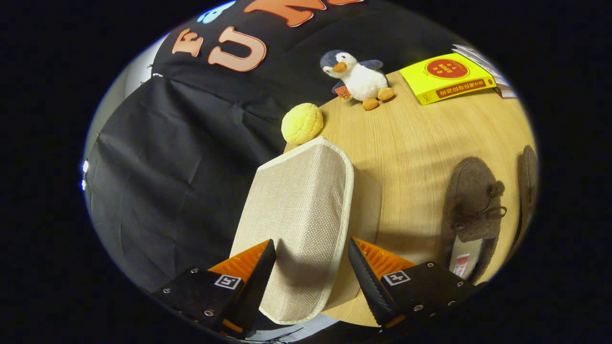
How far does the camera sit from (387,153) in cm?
30.1

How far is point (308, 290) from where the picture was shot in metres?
0.11

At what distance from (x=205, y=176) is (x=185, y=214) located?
262mm

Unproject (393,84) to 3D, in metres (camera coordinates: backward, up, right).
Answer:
(-0.349, 0.331, 0.256)

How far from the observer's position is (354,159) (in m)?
0.37

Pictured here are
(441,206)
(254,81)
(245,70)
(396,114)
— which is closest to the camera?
(441,206)

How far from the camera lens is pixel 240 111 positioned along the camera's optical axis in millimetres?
824

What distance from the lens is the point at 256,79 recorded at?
2.120 feet

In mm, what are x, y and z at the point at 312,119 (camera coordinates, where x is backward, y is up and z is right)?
(-472, 218, 7)

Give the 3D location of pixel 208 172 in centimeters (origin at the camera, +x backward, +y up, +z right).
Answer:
(-72.1, 3.8, -55.0)

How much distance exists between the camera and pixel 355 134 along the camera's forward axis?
40.1 centimetres

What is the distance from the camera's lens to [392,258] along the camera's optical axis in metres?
0.09

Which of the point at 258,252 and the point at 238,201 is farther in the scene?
the point at 238,201

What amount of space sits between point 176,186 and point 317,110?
2.558 feet

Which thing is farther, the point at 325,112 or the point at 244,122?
the point at 244,122

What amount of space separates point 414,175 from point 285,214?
23.1 cm

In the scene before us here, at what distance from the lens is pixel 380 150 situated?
318 millimetres

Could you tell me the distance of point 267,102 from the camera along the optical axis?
85.1cm

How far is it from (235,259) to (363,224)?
0.17 meters

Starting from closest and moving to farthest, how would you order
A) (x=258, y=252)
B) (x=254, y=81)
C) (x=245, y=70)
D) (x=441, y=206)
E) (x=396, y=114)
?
(x=258, y=252), (x=441, y=206), (x=396, y=114), (x=245, y=70), (x=254, y=81)

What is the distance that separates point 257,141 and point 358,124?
2.373 ft

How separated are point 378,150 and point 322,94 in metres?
0.58

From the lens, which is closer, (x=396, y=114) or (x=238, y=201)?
(x=396, y=114)
